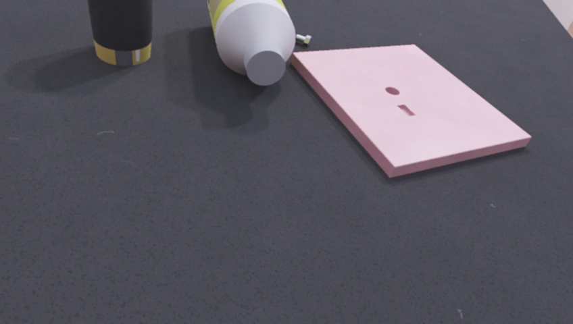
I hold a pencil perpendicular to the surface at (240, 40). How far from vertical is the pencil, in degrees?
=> 67°
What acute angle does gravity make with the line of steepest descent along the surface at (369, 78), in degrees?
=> 90°
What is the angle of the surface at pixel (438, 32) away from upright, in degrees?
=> 90°
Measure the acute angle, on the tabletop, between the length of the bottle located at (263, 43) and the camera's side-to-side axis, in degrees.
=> 77°
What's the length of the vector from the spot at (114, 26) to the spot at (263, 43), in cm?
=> 11.4cm
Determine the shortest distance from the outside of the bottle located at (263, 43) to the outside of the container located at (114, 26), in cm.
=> 4.9cm
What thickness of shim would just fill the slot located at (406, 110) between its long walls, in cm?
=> 0.8cm
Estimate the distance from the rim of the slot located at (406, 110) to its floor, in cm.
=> 0.3cm
